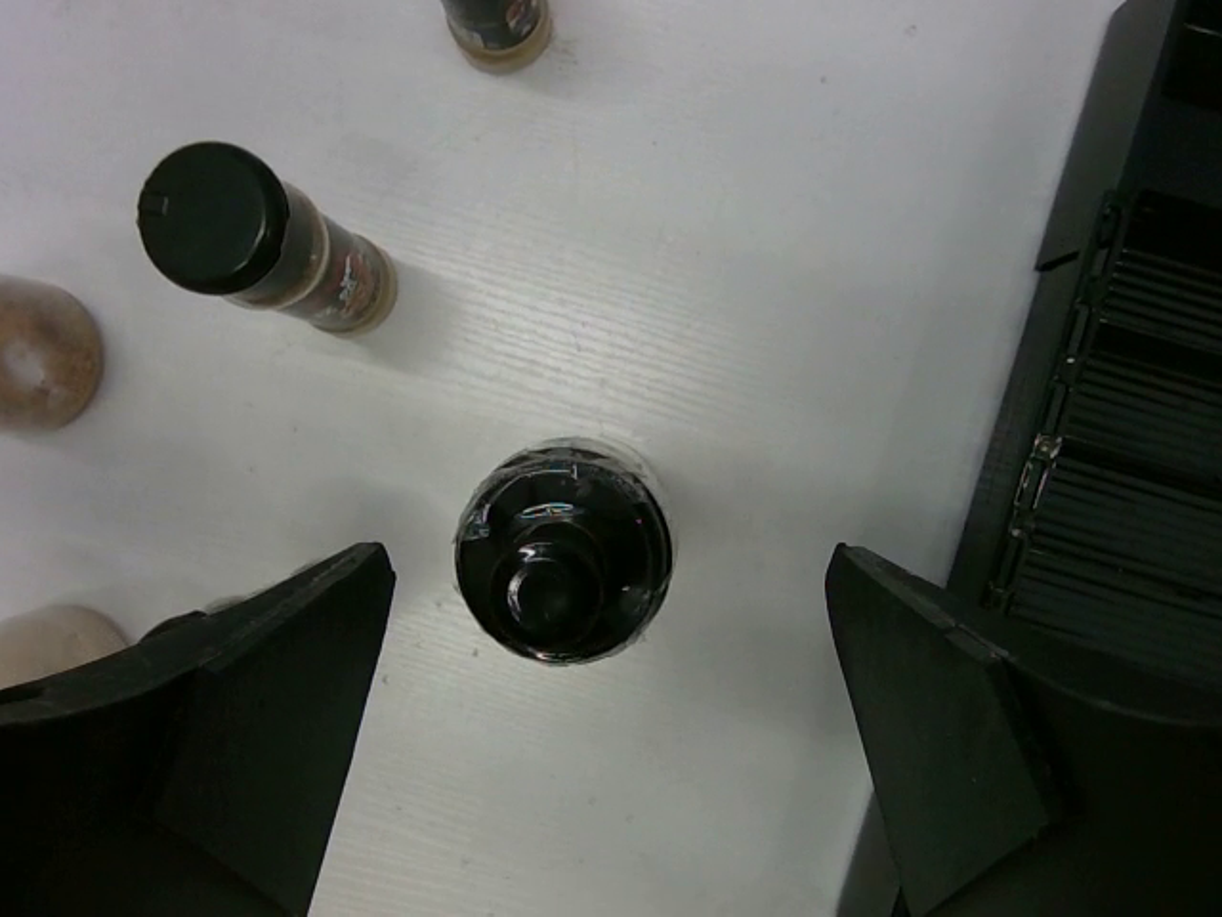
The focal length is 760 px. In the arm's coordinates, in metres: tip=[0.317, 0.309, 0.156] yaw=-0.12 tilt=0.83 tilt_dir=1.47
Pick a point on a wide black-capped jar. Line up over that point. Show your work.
Wide black-capped jar: pixel (564, 549)
Going straight down, the gripper lands at: (609, 540)
Error right in the picture ≈ -0.009 m
Error up in the picture ≈ 0.000 m
Picture right, in the arm's axes = (cos(yaw), sin(yaw)) = (cos(-0.12), sin(-0.12)) = (0.993, -0.120)
Picture up, in the arm's axes = (-sin(yaw), cos(yaw)) = (0.120, 0.993)
Move = error right · picture right + error up · picture up = -0.009 · (0.993, -0.120) + 0.000 · (0.120, 0.993) = (-0.009, 0.001) m
Target = tip + move = (0.317, 0.309) + (-0.009, 0.001) = (0.308, 0.310) m
Distance to move = √((-0.009)² + 0.001²) = 0.009 m
Lined up to begin with (within 0.02 m)? 0.009 < 0.02, so yes
